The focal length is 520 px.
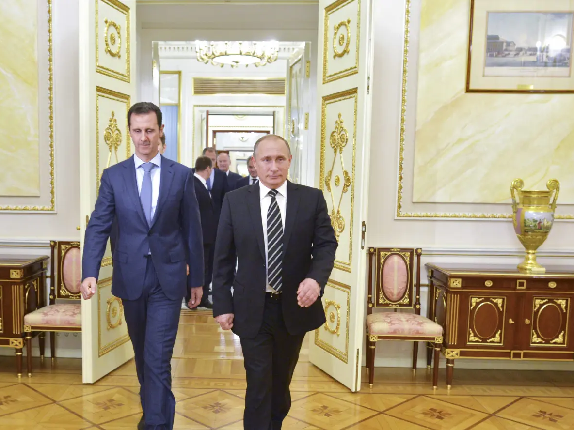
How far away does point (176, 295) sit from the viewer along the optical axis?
2.63 meters

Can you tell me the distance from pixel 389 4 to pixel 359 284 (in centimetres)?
223

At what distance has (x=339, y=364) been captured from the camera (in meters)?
3.84

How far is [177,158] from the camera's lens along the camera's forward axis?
1068cm

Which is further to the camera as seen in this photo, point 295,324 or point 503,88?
point 503,88

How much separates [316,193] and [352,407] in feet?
5.64

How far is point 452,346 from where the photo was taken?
12.3 ft

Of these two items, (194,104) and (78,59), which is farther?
(194,104)

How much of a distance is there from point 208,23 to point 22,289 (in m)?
3.00

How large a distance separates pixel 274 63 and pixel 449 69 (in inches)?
266

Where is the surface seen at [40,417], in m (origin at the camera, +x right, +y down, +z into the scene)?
(-1.51, 1.24, 3.17)

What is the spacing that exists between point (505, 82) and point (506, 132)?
40 cm

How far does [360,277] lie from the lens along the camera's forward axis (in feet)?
11.9

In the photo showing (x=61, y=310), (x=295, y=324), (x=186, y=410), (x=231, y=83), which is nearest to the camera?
(x=295, y=324)

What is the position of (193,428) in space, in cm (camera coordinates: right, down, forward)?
(-55, 125, 303)

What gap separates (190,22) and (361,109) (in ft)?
7.94

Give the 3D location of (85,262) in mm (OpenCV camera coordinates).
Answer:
(-996, 234, 2559)

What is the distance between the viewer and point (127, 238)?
2.60 m

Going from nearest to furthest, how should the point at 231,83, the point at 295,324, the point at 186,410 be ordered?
the point at 295,324 → the point at 186,410 → the point at 231,83

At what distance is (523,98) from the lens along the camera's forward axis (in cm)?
413

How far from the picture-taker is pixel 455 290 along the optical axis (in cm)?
374

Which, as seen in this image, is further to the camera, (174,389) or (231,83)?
(231,83)

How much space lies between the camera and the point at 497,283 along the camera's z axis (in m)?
3.74
